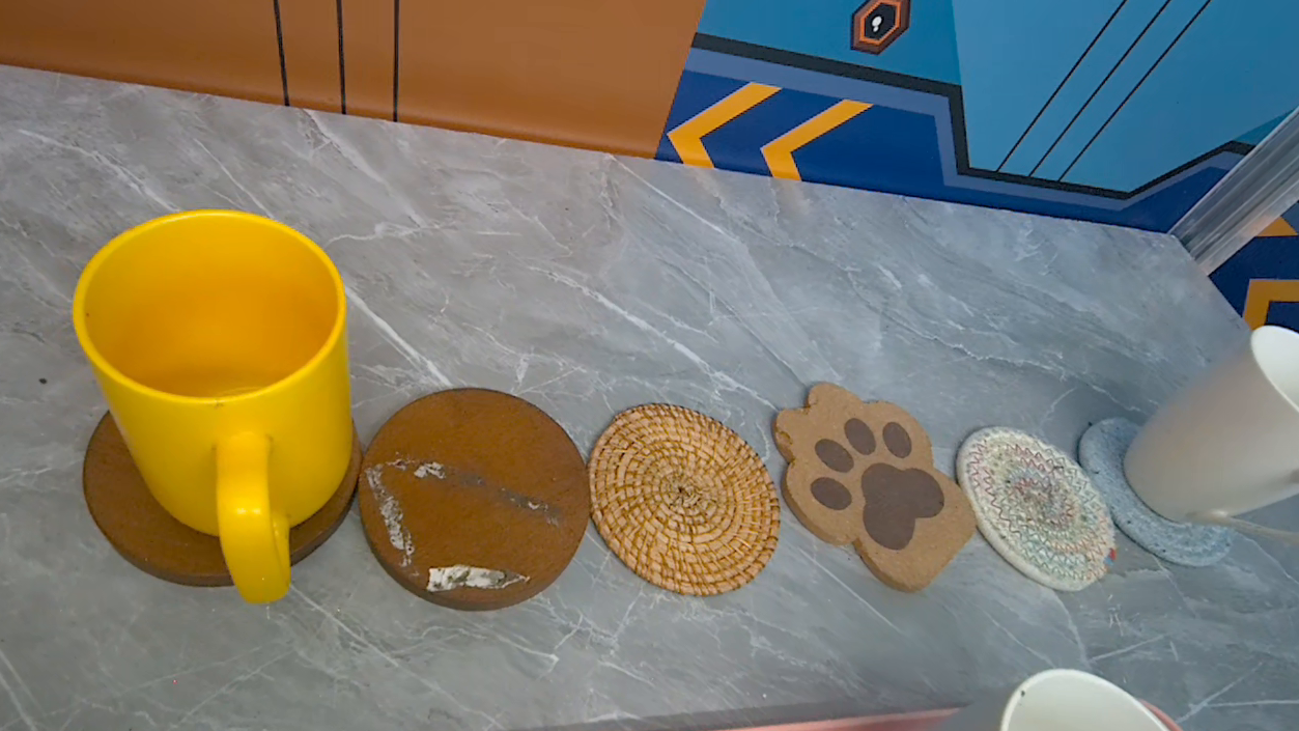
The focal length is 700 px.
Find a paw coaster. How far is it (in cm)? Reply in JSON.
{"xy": [872, 499], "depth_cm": 39.7}
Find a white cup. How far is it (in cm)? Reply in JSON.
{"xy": [1266, 430], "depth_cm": 37.9}
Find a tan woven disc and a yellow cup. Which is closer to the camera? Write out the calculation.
Tan woven disc: pixel (685, 499), depth ≈ 36.6 cm
Yellow cup: pixel (208, 301), depth ≈ 27.2 cm
Compare the depths: 27.2 < 36.6
Closer: yellow cup
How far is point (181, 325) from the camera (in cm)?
27.1
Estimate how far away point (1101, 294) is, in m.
0.59
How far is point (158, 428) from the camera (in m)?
0.22
